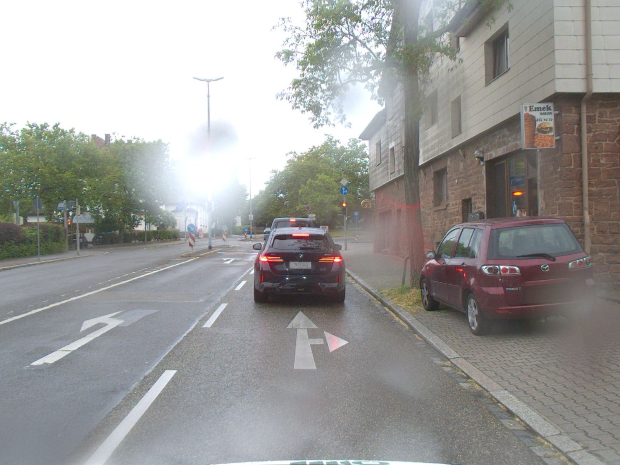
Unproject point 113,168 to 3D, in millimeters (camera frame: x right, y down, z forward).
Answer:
(-19203, -5946, 61043)

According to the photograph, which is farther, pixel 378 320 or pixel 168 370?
pixel 378 320

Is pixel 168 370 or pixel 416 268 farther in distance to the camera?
pixel 416 268

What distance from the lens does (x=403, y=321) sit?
10.4m

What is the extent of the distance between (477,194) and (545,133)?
5256 mm

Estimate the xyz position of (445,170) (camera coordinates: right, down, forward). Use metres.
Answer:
(4.71, -2.04, 21.74)

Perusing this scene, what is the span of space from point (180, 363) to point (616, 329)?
5.60 metres

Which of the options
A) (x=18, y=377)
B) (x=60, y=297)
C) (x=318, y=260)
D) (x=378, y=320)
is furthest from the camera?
(x=60, y=297)

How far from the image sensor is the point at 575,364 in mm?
6696

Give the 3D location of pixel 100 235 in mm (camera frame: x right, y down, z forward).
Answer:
(-21381, 304, 63821)

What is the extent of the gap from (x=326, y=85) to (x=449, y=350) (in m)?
9.24

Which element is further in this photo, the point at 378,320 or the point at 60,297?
the point at 60,297

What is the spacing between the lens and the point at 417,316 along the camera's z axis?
10270mm

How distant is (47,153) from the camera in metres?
59.8

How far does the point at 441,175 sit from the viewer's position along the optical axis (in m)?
22.4

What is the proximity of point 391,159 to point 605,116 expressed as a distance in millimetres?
16293

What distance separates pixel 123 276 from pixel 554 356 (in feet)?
46.3

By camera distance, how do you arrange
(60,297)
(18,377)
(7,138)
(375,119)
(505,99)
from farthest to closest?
(7,138) → (375,119) → (505,99) → (60,297) → (18,377)

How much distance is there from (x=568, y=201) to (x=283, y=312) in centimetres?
606

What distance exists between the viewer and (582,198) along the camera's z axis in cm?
1254

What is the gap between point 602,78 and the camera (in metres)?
12.4

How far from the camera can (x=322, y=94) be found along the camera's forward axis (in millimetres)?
15801

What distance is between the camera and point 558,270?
8113mm
